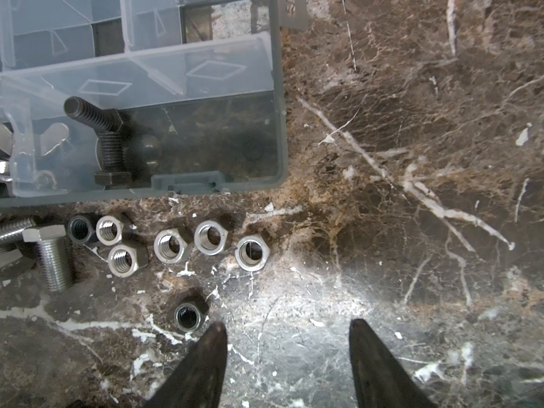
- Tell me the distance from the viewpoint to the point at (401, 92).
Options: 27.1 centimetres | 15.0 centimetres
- 15.0 centimetres
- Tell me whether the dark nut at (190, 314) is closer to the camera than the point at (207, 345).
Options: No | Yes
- No
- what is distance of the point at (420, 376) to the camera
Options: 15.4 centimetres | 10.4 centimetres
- 15.4 centimetres
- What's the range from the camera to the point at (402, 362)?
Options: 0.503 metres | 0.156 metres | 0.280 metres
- 0.156 metres
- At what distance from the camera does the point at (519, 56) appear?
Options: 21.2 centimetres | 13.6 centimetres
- 13.6 centimetres
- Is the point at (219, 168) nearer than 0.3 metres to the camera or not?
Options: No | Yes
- Yes
